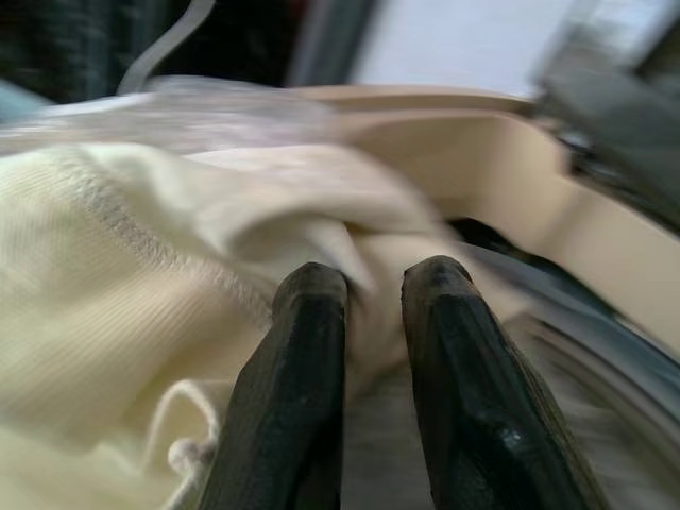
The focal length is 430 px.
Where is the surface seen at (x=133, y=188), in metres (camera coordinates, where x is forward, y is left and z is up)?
(0.095, 0.045, 0.013)

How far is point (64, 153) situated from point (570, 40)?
1.142 feet

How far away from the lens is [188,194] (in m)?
0.10

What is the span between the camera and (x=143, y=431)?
0.263 feet

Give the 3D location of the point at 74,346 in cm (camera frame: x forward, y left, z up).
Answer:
(7.7, 4.7, -1.8)

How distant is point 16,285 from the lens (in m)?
0.08

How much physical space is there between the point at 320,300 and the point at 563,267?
1.138 ft

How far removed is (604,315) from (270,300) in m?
0.36

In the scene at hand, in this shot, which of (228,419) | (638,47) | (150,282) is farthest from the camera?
(638,47)

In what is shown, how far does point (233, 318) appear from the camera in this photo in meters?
0.10

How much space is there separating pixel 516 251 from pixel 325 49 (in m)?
0.45

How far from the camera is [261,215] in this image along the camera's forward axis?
0.309 ft

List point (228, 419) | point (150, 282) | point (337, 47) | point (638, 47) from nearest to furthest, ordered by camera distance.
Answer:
point (228, 419) → point (150, 282) → point (638, 47) → point (337, 47)

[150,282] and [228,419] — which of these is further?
[150,282]

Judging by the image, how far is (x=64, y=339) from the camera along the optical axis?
79 mm

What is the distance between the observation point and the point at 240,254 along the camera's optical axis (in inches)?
3.69

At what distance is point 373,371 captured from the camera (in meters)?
0.09

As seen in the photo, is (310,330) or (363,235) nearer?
(310,330)

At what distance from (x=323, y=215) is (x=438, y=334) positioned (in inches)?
1.70

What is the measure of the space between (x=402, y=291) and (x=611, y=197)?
0.30 meters

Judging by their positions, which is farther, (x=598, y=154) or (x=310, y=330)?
(x=598, y=154)

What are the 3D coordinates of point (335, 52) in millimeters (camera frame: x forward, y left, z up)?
(661, 3, 302)

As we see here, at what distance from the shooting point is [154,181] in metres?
0.10
